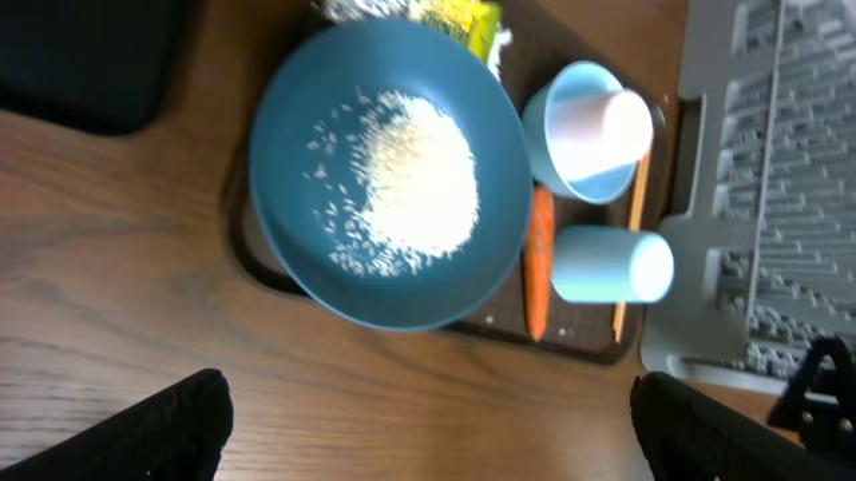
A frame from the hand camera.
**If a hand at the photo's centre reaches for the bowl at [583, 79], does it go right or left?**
right

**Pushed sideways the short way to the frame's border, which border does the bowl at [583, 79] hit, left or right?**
right

